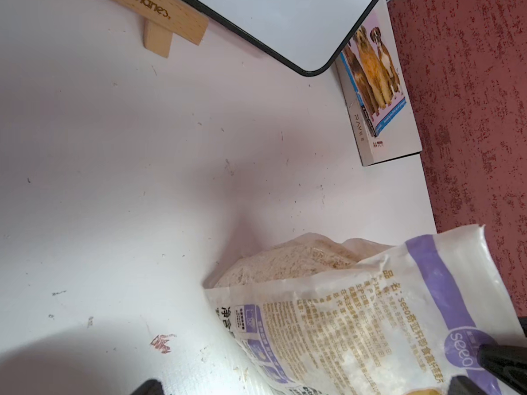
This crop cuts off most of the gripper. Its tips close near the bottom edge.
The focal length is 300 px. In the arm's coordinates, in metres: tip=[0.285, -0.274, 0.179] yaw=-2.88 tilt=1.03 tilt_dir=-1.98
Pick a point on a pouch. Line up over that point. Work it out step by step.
Pouch: at (344, 336)
Where the gripper would land: (134, 347)
Error right in the image: about 0.070 m
Error up in the image: about 0.009 m
Image right, in the arm's axes = (cos(yaw), sin(yaw)) = (cos(-2.88), sin(-2.88)) = (-0.966, -0.259)
Image up, in the arm's axes = (-sin(yaw), cos(yaw)) = (0.259, -0.966)
Move = error right * image right + error up * image up = 0.070 * (-0.966, -0.259) + 0.009 * (0.259, -0.966) = (-0.065, -0.027) m
Goal = tip + move = (0.285, -0.274) + (-0.065, -0.027) = (0.220, -0.301) m
Distance to move = sqrt((-0.065)^2 + (-0.027)^2) = 0.070 m
Lined up already (within 0.02 m)? 0.070 >= 0.02, so no
